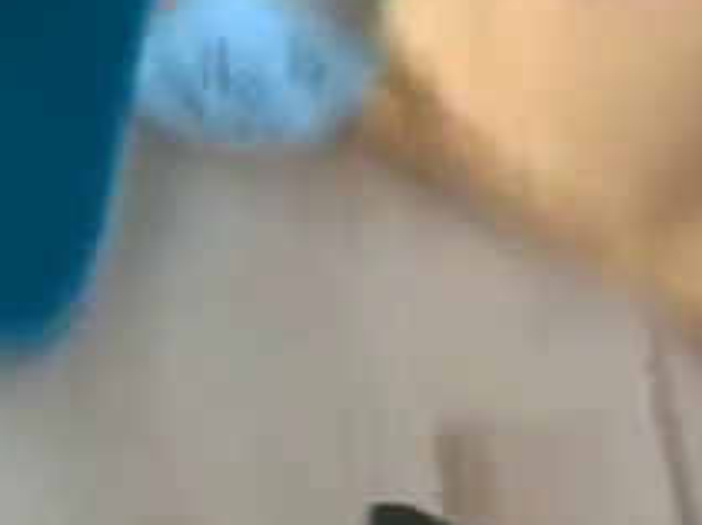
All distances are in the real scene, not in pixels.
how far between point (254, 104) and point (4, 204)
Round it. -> 5 centimetres
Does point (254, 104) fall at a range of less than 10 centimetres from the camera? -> No
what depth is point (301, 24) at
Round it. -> 23 centimetres
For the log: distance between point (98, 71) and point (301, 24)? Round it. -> 4 centimetres
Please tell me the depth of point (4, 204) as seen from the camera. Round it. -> 21 centimetres
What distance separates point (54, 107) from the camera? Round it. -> 22 centimetres
